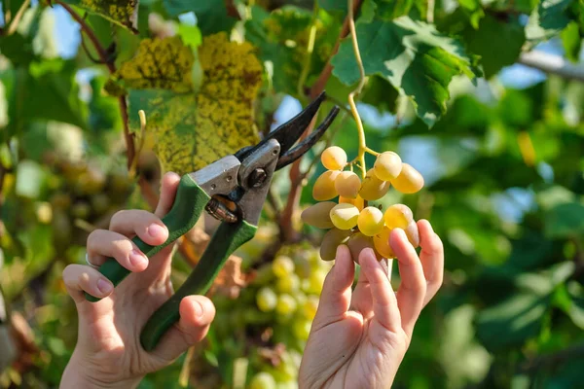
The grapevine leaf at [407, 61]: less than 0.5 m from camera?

no

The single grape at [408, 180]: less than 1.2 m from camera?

yes

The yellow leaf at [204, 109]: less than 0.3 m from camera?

no

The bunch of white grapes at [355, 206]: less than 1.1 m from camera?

yes

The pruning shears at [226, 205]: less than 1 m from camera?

yes

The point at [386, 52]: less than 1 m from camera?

yes

